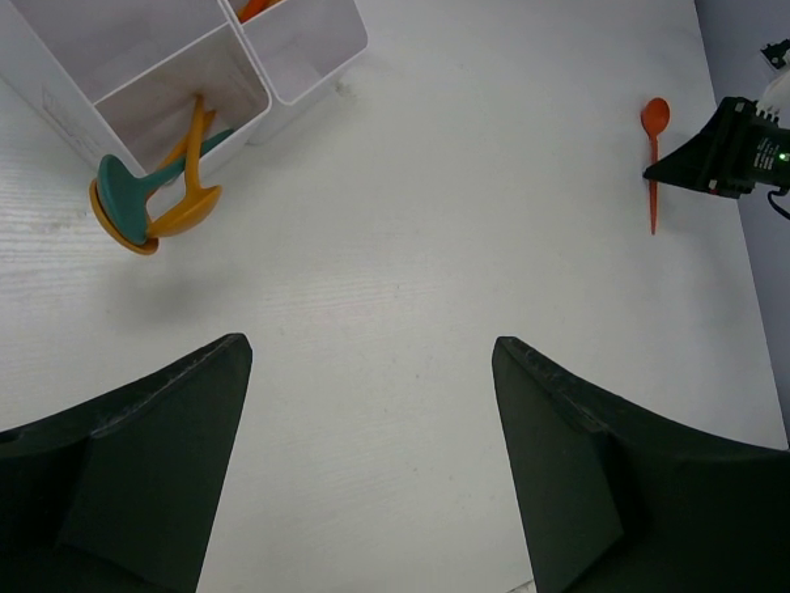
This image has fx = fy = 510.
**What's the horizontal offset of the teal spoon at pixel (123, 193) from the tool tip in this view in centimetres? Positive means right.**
-11.2

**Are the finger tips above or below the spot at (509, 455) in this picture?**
above

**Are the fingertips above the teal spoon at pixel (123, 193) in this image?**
no

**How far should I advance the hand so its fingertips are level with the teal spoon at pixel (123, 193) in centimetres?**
9.1

